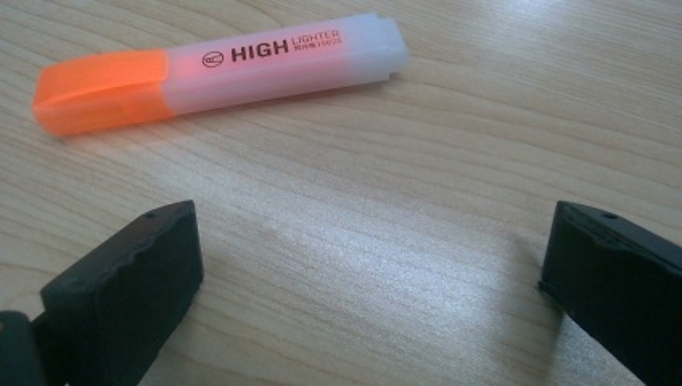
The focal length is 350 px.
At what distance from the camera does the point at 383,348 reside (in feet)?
0.29

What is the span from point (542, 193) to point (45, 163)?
16.0 cm

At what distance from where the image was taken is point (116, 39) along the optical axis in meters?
0.14

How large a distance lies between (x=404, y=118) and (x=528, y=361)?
0.08 metres

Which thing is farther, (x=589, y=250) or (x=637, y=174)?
(x=637, y=174)

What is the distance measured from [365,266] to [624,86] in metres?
0.12

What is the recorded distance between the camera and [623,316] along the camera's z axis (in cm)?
6.5

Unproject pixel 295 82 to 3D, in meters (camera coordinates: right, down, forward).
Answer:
(-0.015, -0.037, 0.116)

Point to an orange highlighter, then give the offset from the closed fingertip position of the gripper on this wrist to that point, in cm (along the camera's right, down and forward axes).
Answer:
(217, 73), offset (-4.8, -4.5, 0.0)

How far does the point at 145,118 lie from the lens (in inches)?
4.55

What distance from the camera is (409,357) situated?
0.291 ft

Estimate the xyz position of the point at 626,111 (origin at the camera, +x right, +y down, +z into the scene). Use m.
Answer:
(0.101, -0.028, 0.122)

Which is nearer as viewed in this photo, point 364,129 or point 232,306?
point 232,306

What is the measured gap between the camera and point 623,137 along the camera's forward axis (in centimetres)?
11.8

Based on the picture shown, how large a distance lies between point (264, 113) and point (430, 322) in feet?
0.28

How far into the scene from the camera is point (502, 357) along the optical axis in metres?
0.09

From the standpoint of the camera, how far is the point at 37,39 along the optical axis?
0.457 ft

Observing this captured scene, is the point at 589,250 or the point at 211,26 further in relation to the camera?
the point at 211,26
